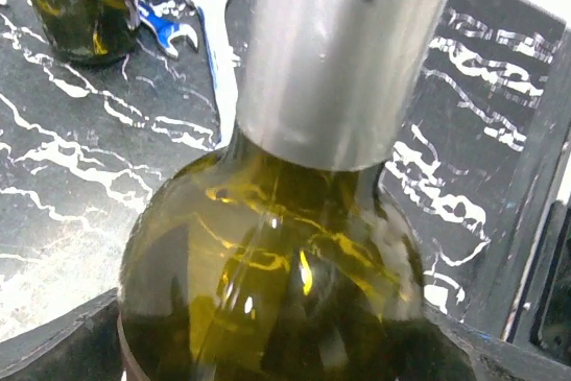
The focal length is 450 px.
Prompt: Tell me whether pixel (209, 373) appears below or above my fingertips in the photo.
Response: below

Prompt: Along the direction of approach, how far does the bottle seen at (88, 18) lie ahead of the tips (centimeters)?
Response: roughly 23.6 cm

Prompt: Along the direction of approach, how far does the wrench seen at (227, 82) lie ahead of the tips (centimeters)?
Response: roughly 24.9 cm

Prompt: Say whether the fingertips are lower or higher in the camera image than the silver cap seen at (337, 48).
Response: lower

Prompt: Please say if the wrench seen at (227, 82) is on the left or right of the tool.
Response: left

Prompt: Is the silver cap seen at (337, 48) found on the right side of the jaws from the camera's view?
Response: yes

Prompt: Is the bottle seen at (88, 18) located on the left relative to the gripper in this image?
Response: yes

